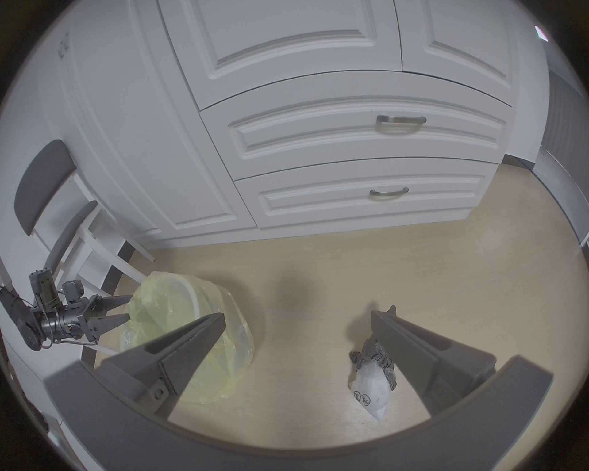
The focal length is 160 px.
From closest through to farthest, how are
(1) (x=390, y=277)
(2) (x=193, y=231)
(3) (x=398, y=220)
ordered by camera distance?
1. (1) (x=390, y=277)
2. (3) (x=398, y=220)
3. (2) (x=193, y=231)

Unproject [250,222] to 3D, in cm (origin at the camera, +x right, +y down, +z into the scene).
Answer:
(-14.1, -4.5, 50.6)

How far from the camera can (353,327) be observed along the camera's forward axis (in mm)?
346

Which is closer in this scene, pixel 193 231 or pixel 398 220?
pixel 398 220

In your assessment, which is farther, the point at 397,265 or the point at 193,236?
the point at 193,236

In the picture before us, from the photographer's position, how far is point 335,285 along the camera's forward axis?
1.403 ft

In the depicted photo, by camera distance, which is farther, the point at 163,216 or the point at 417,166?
the point at 163,216

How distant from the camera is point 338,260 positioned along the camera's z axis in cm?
47.3

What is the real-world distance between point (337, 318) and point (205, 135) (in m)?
0.54

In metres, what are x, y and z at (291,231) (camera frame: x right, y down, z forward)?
(-0.007, -0.018, 0.544)

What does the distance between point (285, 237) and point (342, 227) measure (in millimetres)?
204

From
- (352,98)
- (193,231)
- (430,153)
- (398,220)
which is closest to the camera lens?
(352,98)

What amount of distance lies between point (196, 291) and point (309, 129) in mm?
361

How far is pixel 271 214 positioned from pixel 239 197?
10.5cm

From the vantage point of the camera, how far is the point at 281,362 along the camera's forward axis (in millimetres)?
326

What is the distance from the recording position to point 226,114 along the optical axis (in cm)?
25.3

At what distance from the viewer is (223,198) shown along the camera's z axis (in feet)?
1.41

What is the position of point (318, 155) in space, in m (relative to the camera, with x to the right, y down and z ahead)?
(0.054, -0.175, 0.320)

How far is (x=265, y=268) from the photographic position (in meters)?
0.51

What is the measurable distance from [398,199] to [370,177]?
4.90 inches

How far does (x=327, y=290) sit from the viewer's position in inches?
16.69

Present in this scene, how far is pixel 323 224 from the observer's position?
0.51m

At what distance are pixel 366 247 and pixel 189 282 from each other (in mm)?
479
